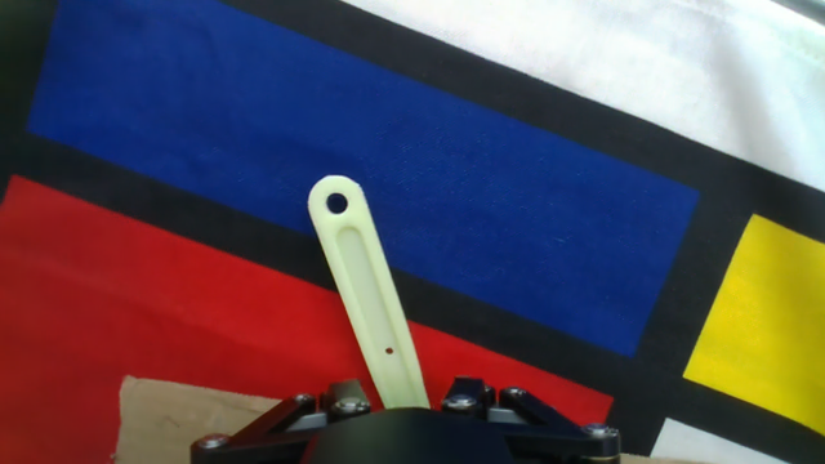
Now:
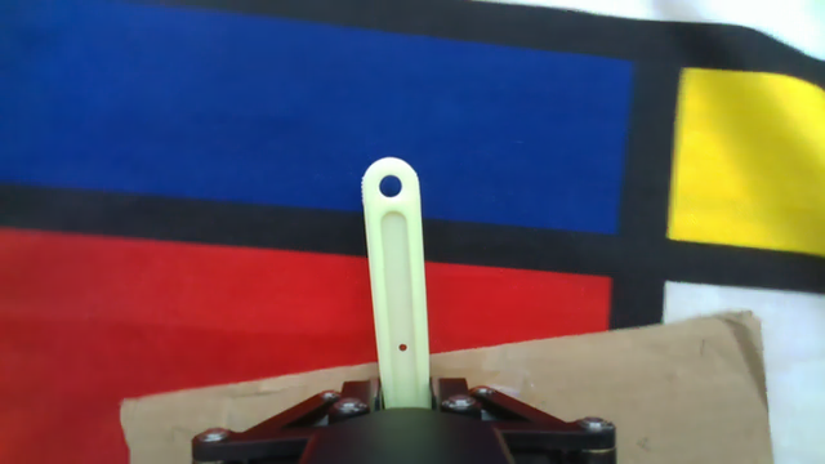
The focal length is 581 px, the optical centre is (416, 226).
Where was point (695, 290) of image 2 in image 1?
[693, 434]
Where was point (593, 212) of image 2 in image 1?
[615, 329]
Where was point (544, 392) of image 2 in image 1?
out of view
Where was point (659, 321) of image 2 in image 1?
[648, 454]
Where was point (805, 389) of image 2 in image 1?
out of view
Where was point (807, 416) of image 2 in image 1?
out of view
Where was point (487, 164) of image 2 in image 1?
[525, 254]
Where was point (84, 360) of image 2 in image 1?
[100, 331]
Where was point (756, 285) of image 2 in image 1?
[754, 445]
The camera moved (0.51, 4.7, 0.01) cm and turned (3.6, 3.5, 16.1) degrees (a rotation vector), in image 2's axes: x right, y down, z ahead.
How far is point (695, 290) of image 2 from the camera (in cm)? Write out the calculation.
Same point in image 1: (693, 434)
Lens distortion: small
With the camera's turn undone = (693, 434) rotated by (-3.6, -3.5, -16.1) degrees = (707, 389)
Shift in y = 389 - 290 = 99 px
Pixels from centre = 389 - 226 = 163 px
Depth = (focal length * move down - pixels from centre * move ahead) / shift = (581 * 4.7 - 163 * 0.01) / 99 = (2730.7 - 1.63) / 99 = 2729.07 / 99 = 27.6 cm
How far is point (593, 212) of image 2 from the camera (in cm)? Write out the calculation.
Same point in image 1: (615, 329)
Lens distortion: small
With the camera's turn undone = (615, 329) rotated by (-3.6, -3.5, -16.1) degrees = (604, 310)
Shift in y = 310 - 212 = 98 px
Pixels from centre = 310 - 226 = 84 px
Depth = (focal length * move down - pixels from centre * move ahead) / shift = (581 * 4.7 - 84 * 0.01) / 98 = (2730.7 - 0.84) / 98 = 2729.86 / 98 = 27.9 cm
